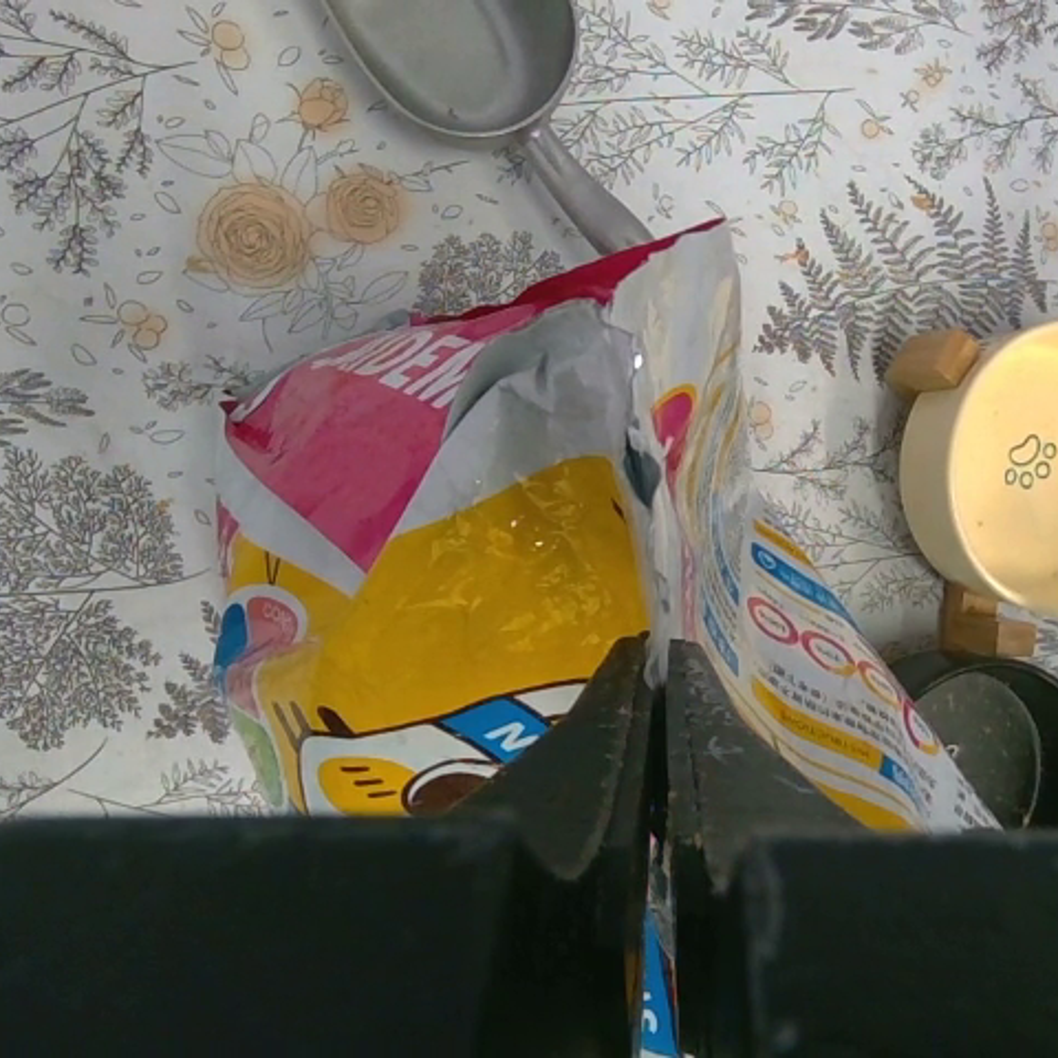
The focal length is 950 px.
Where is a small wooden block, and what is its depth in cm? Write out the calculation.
Position in the image: (937, 358)
Edges: (889, 368), (978, 354)
Apparent size = √((978 - 889)² + (368 - 354)²) = 90 px
Real size ≈ 4.0 cm
Distance from the camera = focal length × real size / apparent size = 950 × 4.0 / 90 = 42.2 cm
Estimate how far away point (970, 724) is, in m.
0.436
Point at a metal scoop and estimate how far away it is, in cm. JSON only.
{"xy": [463, 60], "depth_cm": 37.0}
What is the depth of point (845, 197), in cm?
42.5
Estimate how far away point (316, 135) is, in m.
0.355
